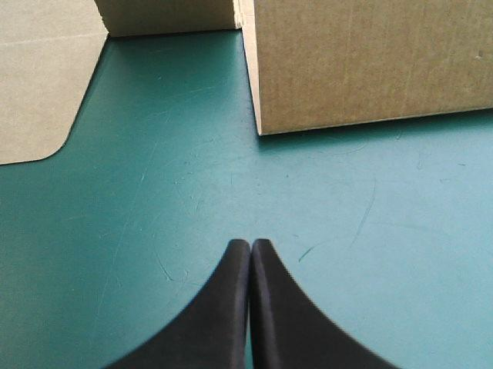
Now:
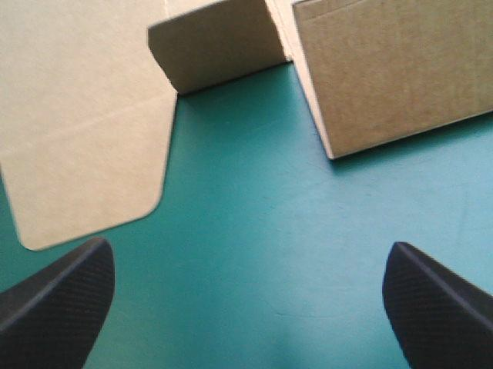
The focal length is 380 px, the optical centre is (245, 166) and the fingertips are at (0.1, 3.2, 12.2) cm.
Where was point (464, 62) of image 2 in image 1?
[403, 64]
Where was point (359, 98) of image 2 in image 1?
[299, 79]
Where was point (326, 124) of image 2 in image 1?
[263, 99]
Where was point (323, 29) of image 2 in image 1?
out of view
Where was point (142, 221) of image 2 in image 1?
[38, 164]
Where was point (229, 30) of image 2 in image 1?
out of view
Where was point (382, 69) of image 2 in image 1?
[328, 53]
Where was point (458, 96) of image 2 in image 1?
[390, 96]
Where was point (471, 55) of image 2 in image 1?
[410, 58]
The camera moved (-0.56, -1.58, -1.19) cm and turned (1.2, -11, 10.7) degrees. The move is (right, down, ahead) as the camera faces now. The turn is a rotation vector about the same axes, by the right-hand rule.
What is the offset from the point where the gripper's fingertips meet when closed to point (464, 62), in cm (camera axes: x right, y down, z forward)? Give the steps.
Same point in image 1: (403, 64)
Lens distortion: small
Corrected for the turn = (403, 64) rotated by (-1.2, 11, -10.7) degrees = (471, 25)
Parallax in y = 25 - 62 = -37 px
Pixels from centre = 25 - 166 = -141 px
Depth = (focal length * move down - pixels from centre * move ahead) / parallax = (380 * (-1.58) - (-141) * (-1.19)) / (-37) = (-600.4 - 167.79) / (-37) = -768.19 / (-37) = 20.8 cm
Right of the camera: about 11.8 cm
Down from the camera: about -5.7 cm
Offset = (right, down, depth) - fingertips = (11.8, -5.7, 20.8) - (0.1, 3.2, 12.2) = (11.7, -8.9, 8.6) cm
Between the fingers? no
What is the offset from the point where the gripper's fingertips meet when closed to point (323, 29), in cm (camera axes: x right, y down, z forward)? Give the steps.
Same point in image 1: out of view, so can't triangulate
Estimated depth: about 19.9 cm
Right of the camera = (x - centre x) * depth / focal length = (323 - 245) * 19.9 / 380 = 4.1 cm
Down from the camera = (y - centre y) * depth / focal length = (29 - 166) * 19.9 / 380 = -7.2 cm
Offset = (right, down, depth) - fingertips = (4.1, -7.2, 19.9) - (0.1, 3.2, 12.2) = (4.0, -10.4, 7.7) cm
Between the fingers? no
